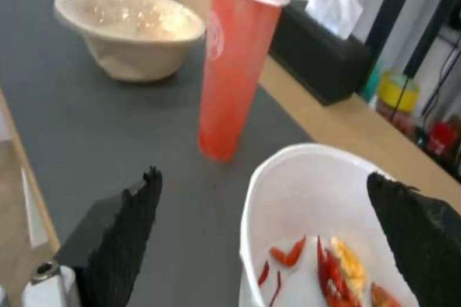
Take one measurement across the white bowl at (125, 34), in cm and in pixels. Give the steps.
Physical span ~ 16.5 cm
Opposite edges: (79, 32), (200, 39)
Apparent span = sqrt((200 - 79)**2 + (39 - 32)**2) = 121 px
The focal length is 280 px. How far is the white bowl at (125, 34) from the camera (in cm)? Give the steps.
Distance from the camera = focal length * physical span / apparent span = 280 * 16.5 / 121 = 38.2 cm
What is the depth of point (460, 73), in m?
1.981
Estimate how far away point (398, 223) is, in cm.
11.1
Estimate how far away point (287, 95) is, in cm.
57.7
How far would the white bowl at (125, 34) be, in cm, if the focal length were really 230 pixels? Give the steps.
Distance from the camera = focal length * physical span / apparent span = 230 * 16.5 / 121 = 31.4 cm
